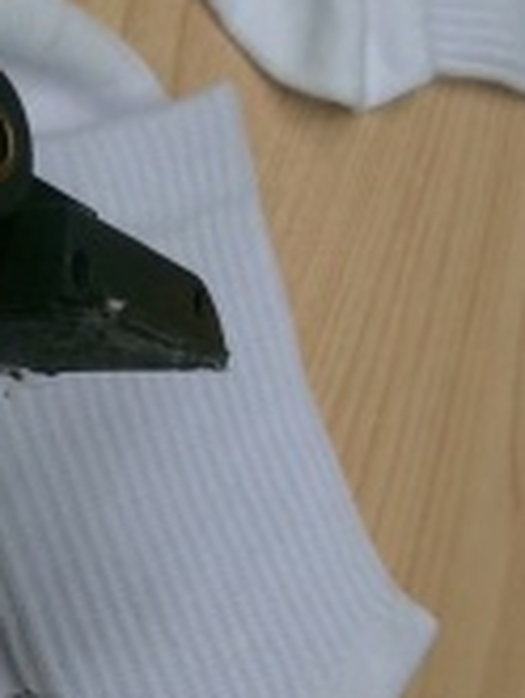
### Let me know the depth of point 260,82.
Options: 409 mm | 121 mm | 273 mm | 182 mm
182 mm

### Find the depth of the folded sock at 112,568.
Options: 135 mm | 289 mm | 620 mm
135 mm

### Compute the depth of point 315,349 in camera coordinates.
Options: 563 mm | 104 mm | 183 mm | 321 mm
183 mm

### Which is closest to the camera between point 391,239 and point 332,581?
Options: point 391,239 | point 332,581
point 332,581

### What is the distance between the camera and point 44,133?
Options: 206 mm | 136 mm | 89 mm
136 mm

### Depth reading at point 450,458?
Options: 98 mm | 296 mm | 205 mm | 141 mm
205 mm

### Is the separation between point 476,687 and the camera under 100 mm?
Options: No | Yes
No

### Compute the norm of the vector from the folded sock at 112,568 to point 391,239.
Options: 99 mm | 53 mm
99 mm

